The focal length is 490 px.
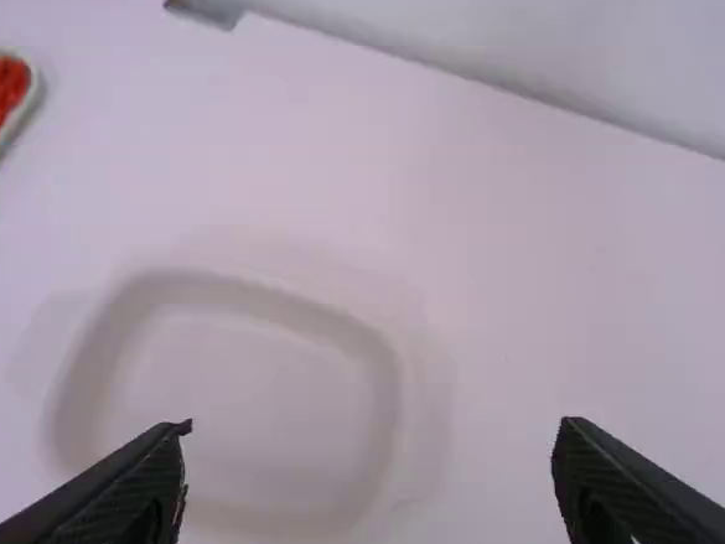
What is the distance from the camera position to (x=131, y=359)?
30.4 cm

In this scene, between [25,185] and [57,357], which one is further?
[25,185]

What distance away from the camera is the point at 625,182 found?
17.36 inches

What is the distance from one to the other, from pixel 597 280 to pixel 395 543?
0.253 m

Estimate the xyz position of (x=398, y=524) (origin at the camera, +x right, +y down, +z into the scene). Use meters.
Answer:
(0.022, 0.152, 0.291)

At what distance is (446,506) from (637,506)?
0.854 feet

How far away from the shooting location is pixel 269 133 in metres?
0.393

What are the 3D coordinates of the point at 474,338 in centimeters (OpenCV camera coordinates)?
(8.1, 4.8, 35.1)

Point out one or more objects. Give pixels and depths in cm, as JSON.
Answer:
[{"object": "white handled dish", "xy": [226, 340], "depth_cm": 31.8}]

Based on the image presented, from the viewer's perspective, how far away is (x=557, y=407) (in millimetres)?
340

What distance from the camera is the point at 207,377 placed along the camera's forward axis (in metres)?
0.307

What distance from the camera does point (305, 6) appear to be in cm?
45.2

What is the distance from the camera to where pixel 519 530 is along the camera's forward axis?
0.302 meters

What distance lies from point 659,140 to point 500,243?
0.232m

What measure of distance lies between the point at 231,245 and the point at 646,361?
32.4 cm

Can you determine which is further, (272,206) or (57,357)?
(272,206)

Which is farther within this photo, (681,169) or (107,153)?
(681,169)

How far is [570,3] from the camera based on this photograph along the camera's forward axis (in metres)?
0.393
